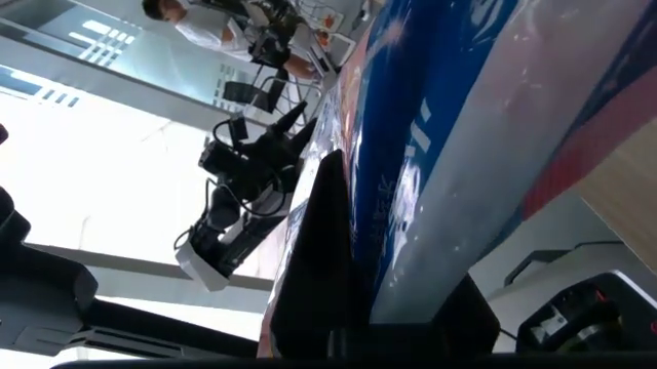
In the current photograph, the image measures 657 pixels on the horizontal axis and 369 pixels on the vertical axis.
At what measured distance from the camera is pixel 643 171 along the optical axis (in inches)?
12.84

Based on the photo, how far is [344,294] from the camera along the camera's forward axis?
68 mm

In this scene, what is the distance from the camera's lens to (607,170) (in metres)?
0.353

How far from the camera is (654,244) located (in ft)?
1.000

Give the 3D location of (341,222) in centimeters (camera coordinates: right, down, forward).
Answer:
(0.3, 1.0, 8.1)

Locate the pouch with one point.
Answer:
(493, 133)

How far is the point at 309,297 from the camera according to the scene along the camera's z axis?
6.8cm

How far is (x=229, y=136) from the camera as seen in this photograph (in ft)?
1.979

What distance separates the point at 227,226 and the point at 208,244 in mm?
65

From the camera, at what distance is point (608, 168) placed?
1.158ft

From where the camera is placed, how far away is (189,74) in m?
3.554

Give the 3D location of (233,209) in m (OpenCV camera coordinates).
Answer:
(-0.174, 0.050, 0.618)
